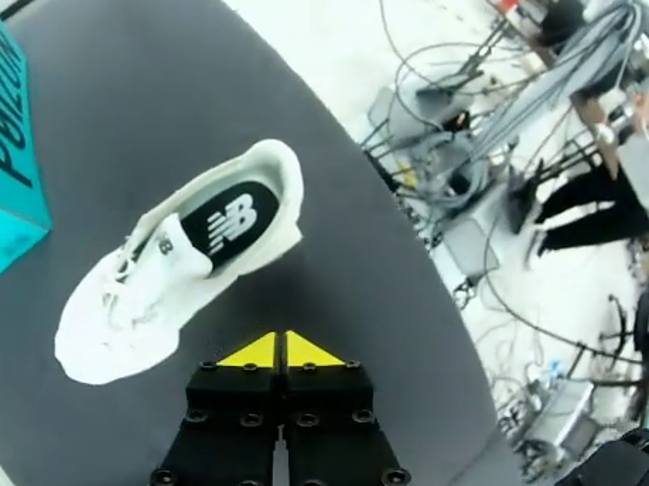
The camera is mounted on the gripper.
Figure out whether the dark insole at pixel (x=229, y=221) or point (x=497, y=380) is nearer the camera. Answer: The dark insole at pixel (x=229, y=221)
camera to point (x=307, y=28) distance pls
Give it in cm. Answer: 138.5 centimeters
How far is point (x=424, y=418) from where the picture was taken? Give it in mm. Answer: 310 millimeters
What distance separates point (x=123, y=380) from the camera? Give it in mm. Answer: 233 millimeters
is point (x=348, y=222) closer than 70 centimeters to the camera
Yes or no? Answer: Yes
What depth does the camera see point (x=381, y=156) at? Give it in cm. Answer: 109.6 centimeters
